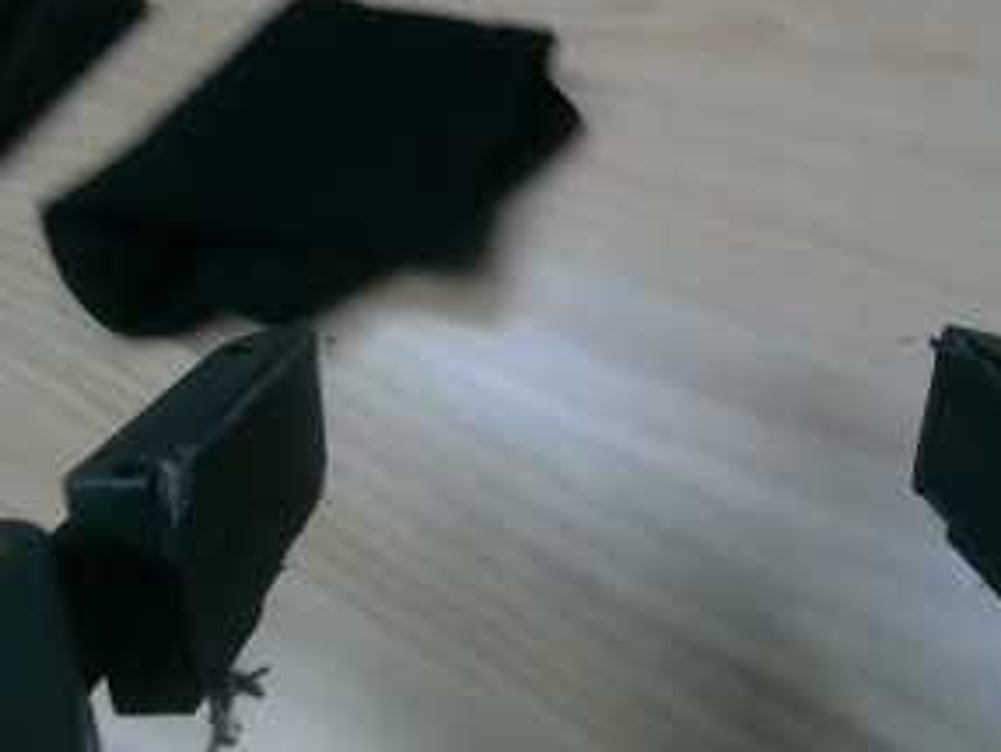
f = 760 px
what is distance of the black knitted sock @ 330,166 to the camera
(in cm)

About 18.4 cm

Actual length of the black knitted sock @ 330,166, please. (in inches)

About 4.9 in

